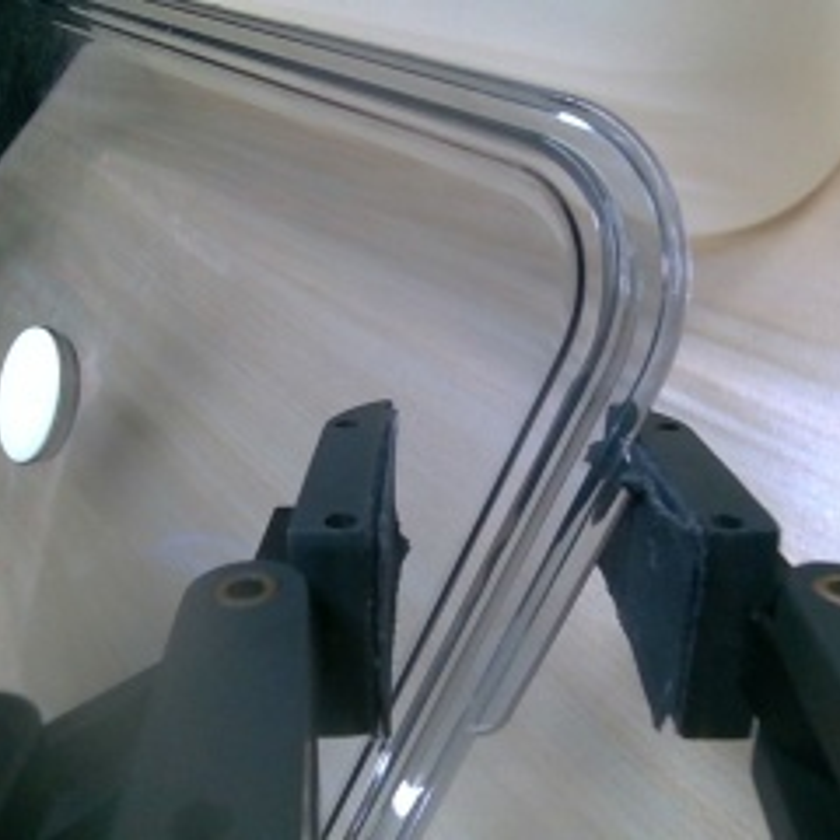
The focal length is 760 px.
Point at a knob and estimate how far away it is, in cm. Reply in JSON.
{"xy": [33, 397], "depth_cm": 23.6}
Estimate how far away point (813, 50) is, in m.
0.111
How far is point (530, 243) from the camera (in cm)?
16.8
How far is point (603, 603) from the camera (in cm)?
13.0
